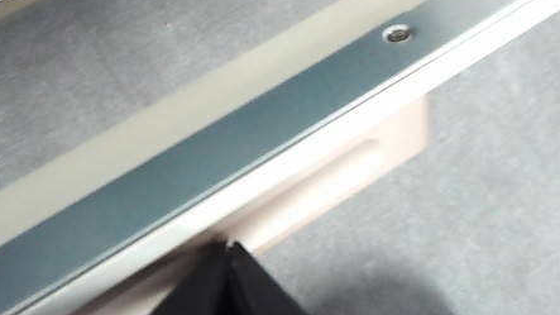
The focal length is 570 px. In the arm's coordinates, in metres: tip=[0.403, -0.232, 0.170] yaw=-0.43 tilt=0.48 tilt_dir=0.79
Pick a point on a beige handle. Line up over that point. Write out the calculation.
Beige handle: pixel (344, 176)
Where the gripper would land: (171, 236)
Offset right in the picture ≈ 0.030 m
Offset up in the picture ≈ 0.023 m
Picture right, in the arm's axes = (cos(yaw), sin(yaw)) = (cos(-0.43), sin(-0.43)) = (0.909, -0.417)
Picture up, in the arm's axes = (-sin(yaw), cos(yaw)) = (0.417, 0.909)
Move = offset right × picture right + offset up × picture up = 0.030 × (0.909, -0.417) + 0.023 × (0.417, 0.909) = (0.037, 0.008) m
Goal = tip + move = (0.403, -0.232) + (0.037, 0.008) = (0.440, -0.224) m
Distance to move = √(0.037² + 0.008²) = 0.038 m
Lined up before moving (within 0.02 m)? 0.038 ≥ 0.02, so no
